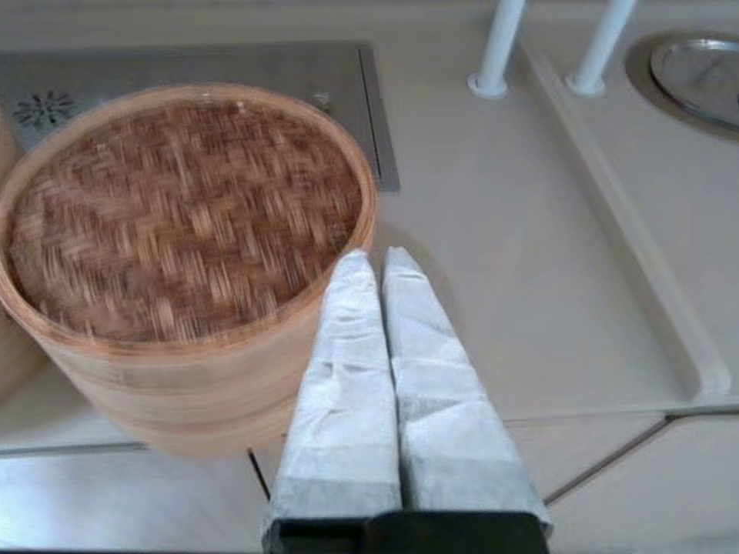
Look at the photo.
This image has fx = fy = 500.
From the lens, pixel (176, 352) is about 28 cm away.
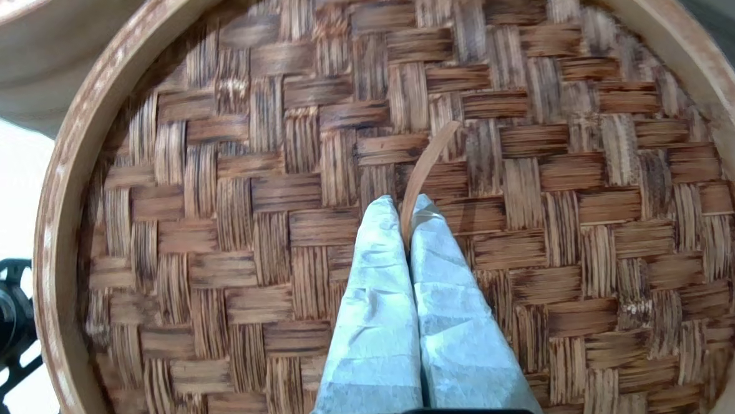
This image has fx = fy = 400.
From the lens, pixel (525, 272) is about 17 cm away.
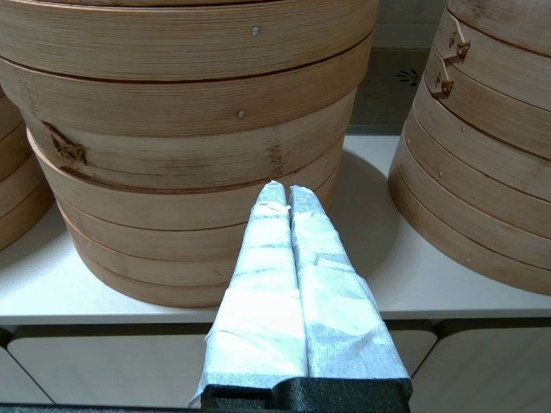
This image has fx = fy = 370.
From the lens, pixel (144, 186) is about 23 cm away.
